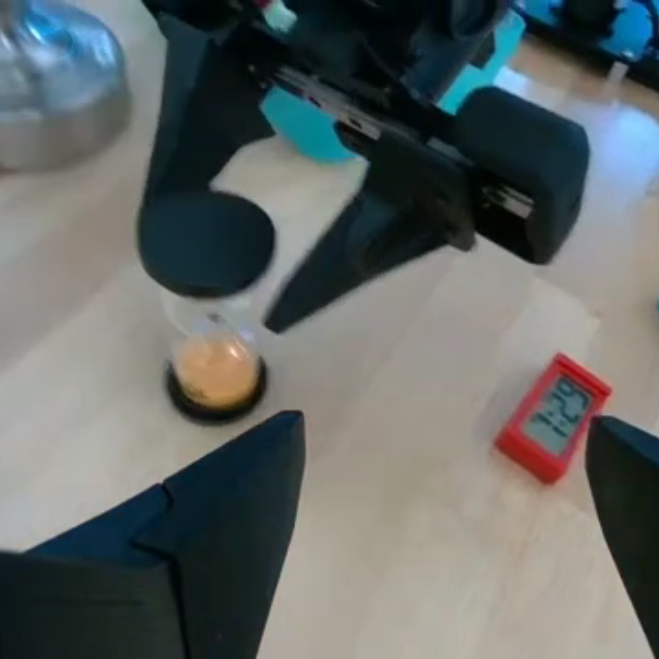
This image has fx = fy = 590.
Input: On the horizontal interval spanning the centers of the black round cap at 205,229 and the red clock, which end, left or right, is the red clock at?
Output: right
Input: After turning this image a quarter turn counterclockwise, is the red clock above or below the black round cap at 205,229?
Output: above
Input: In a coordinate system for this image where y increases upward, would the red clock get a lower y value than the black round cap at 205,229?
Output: yes
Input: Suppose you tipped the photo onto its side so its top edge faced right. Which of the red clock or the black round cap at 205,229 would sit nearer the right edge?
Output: the black round cap
